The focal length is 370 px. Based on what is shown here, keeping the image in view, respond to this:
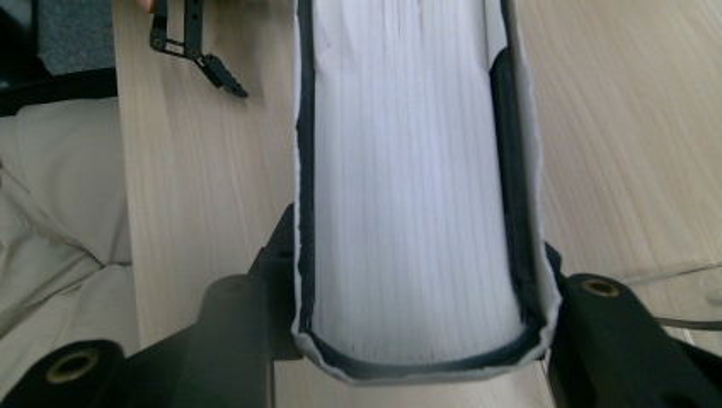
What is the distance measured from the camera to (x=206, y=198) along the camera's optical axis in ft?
0.92

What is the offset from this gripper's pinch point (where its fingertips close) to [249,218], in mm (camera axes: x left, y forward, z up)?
(91, 163, -5)

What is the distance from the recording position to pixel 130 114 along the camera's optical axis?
0.974ft

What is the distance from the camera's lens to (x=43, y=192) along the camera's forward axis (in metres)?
0.34

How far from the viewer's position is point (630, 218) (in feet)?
0.89

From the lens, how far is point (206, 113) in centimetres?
29.7

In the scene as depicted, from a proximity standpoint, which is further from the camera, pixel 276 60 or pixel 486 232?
pixel 276 60

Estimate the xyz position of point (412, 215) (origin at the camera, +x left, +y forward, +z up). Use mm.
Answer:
(-11, 79, -2)

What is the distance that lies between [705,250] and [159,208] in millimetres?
401

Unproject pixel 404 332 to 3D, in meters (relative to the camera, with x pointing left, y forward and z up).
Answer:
(-0.009, 0.074, -0.026)

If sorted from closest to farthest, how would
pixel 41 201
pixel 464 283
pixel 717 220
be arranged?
pixel 464 283, pixel 717 220, pixel 41 201

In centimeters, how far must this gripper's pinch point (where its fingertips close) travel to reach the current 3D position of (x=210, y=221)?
20.3

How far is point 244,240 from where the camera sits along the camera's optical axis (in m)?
0.27

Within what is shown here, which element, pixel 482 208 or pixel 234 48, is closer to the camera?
pixel 482 208

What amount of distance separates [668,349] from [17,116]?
0.50 m

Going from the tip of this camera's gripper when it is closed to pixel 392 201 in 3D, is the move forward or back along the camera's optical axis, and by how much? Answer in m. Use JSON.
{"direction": "back", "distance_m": 0.033}

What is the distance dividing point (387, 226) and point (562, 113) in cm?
27.4

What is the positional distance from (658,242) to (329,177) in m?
0.29

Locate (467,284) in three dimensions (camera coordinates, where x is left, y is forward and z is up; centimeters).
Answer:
(-2.2, 7.5, -1.7)

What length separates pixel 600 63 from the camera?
0.992 ft

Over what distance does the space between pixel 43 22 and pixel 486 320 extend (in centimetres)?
153.8

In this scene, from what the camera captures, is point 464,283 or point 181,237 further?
point 181,237

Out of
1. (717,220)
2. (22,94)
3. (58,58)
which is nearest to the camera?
(717,220)

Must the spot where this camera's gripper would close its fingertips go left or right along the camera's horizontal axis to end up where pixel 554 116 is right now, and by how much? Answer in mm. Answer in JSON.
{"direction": "right", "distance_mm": 144}

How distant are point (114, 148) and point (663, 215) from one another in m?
0.48

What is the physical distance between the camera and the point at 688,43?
0.30m

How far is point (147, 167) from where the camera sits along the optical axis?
0.939 feet
